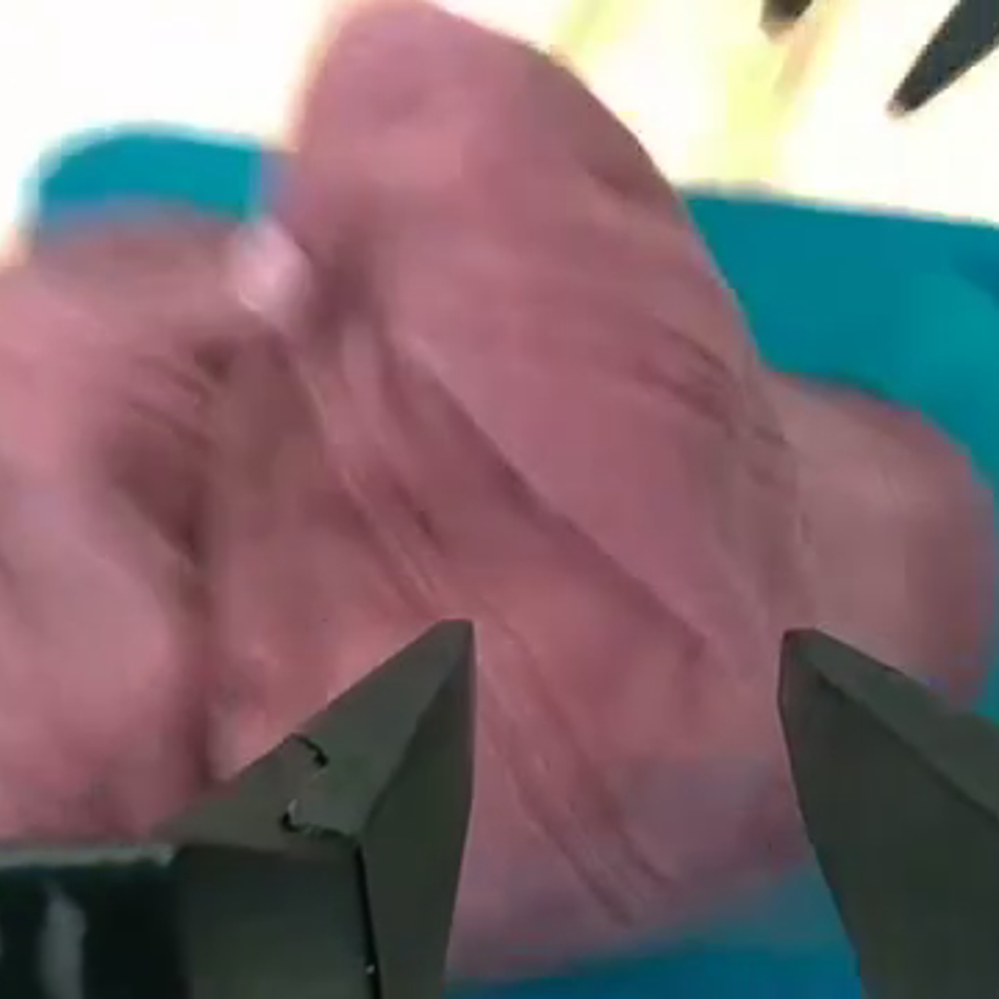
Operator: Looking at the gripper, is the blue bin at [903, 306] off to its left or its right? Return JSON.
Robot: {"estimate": "right"}
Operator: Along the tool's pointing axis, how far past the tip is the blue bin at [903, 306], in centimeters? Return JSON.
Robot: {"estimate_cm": 16.9}
